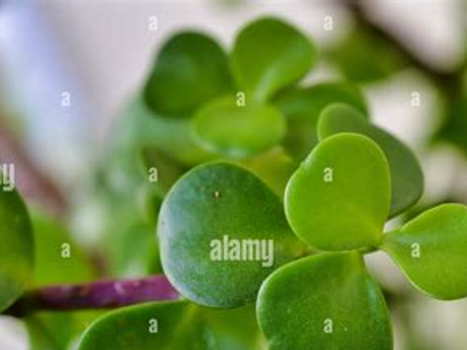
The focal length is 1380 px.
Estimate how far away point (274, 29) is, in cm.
15.2
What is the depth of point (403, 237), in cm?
12.5
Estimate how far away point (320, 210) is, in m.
0.12
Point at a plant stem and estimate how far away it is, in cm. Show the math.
Position in the image: (93, 296)
Opposite edges: (5, 312), (173, 288)
Apparent span = sqrt((173 - 5)**2 + (312 - 288)**2) = 170 px
Actual span ~ 1.6 cm
Depth = focal length * actual span / apparent span = 1380 * 1.6 / 170 = 13.0 cm
